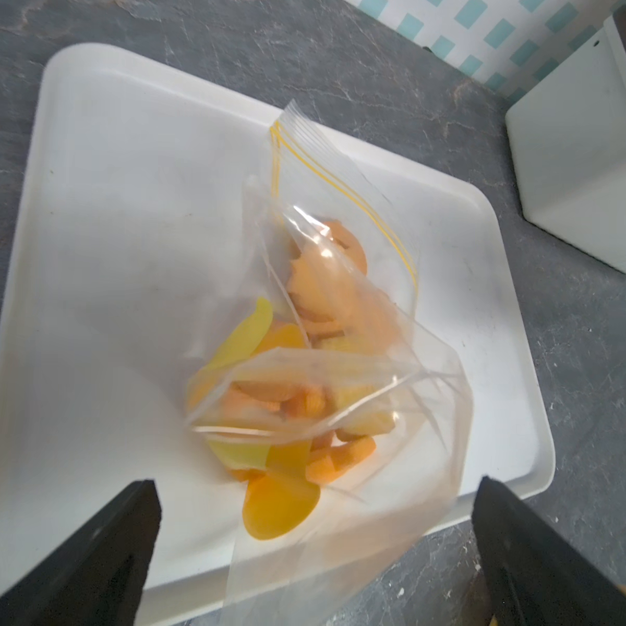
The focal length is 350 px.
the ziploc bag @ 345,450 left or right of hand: Right.
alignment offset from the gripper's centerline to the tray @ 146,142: Left: 10 centimeters, up: 7 centimeters.
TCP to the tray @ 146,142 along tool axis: 16 centimeters.
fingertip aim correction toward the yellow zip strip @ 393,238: Right: 7 centimeters, up: 0 centimeters.
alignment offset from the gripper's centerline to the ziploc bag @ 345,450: Right: 2 centimeters, down: 4 centimeters.
